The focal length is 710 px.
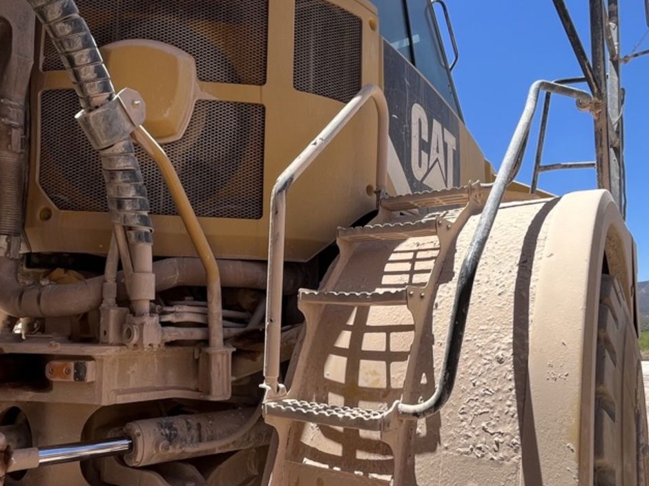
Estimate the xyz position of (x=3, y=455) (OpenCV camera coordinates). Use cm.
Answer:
(-83, 55, 175)

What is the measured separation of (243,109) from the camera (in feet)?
8.47

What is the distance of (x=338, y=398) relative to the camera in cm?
199

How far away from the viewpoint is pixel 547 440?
5.26 feet

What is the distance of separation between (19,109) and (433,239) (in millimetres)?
1495

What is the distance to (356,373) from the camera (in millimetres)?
2014

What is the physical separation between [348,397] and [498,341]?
450mm

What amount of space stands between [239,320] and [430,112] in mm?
1769

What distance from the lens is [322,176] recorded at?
105 inches

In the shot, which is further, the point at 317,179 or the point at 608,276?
the point at 317,179

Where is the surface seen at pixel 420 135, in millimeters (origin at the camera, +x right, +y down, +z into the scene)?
(452, -516, 3493)

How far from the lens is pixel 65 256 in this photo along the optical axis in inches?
99.4

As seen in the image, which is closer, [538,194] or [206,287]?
[206,287]

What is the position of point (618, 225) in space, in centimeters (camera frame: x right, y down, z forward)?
(91, -5, 229)

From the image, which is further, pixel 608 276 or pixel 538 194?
pixel 538 194

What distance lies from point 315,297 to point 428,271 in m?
0.37

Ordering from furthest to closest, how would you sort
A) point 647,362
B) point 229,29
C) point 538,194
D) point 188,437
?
point 647,362
point 538,194
point 229,29
point 188,437

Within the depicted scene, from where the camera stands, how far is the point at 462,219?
2146 mm

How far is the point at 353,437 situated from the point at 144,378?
0.72 m

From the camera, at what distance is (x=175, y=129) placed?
7.96 feet

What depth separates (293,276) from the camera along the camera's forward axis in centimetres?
270

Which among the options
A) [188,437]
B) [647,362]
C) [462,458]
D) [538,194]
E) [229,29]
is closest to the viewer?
[462,458]

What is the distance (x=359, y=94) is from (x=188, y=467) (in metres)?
1.40
